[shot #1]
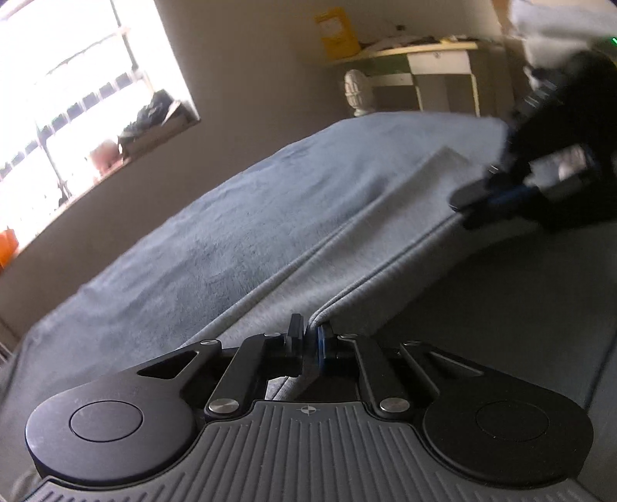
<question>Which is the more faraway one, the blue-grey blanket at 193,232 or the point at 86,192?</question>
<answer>The point at 86,192</answer>
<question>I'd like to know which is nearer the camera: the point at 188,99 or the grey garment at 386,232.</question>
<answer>The grey garment at 386,232</answer>
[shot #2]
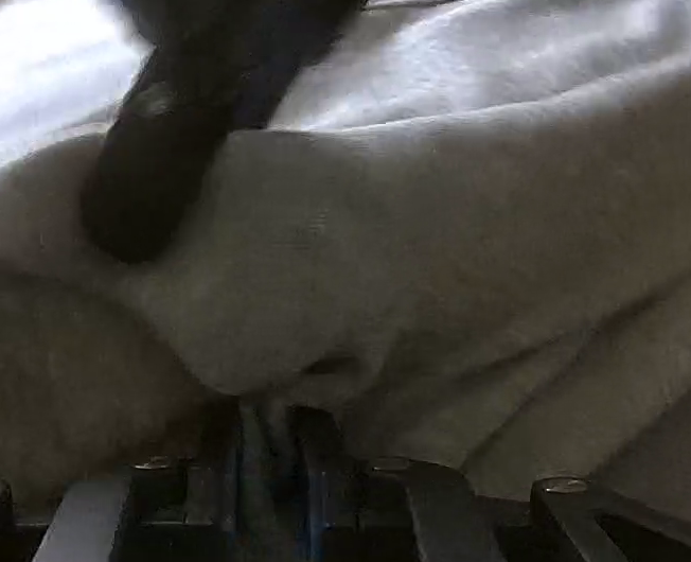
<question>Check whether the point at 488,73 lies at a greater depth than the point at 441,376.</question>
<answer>Yes</answer>
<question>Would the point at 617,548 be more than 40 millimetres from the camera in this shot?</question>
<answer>Yes</answer>
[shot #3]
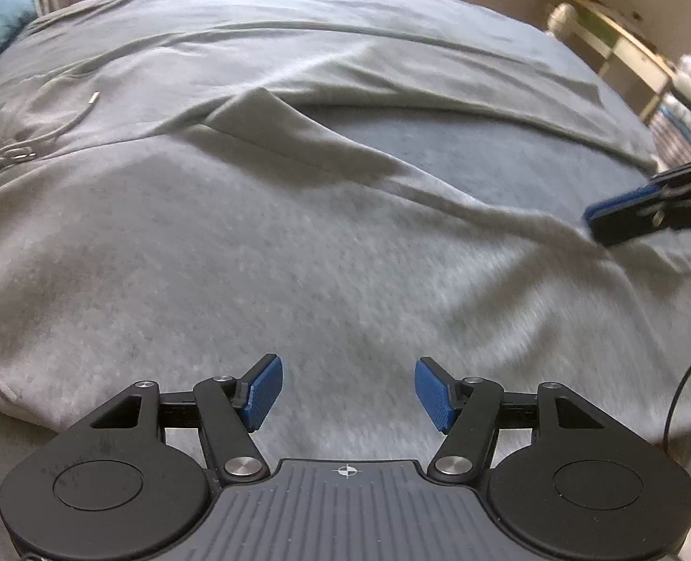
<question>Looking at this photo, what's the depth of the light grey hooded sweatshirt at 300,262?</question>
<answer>Approximately 206 millimetres</answer>
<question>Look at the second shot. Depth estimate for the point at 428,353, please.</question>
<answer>Approximately 140 millimetres</answer>
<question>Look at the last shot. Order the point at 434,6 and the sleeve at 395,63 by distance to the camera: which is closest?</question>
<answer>The sleeve at 395,63</answer>
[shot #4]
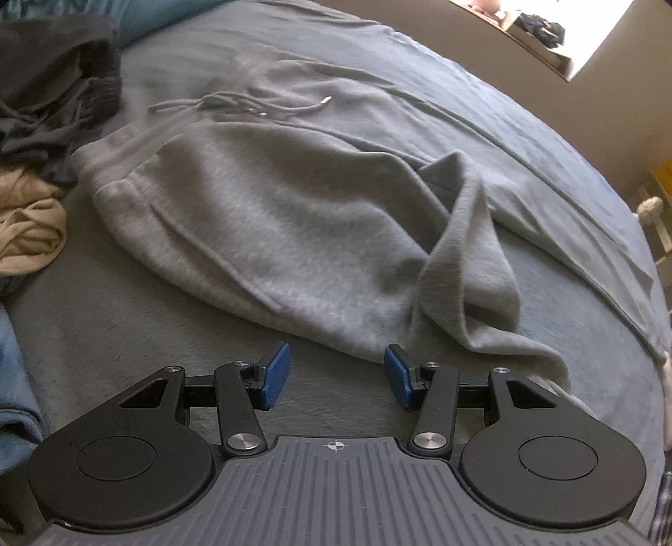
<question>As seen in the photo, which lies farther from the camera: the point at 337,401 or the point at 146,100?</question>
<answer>The point at 146,100</answer>
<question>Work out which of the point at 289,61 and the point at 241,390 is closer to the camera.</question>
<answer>The point at 241,390</answer>
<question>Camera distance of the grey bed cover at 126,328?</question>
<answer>Approximately 167 millimetres</answer>
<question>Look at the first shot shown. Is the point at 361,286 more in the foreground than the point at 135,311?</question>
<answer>Yes</answer>
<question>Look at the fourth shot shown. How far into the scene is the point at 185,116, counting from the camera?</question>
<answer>Approximately 240 millimetres</answer>
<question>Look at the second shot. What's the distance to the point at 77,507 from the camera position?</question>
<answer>Approximately 90 millimetres</answer>
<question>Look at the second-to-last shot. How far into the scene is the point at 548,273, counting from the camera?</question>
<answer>Approximately 245 millimetres</answer>
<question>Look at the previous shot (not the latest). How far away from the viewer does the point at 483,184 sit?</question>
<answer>Approximately 285 millimetres</answer>
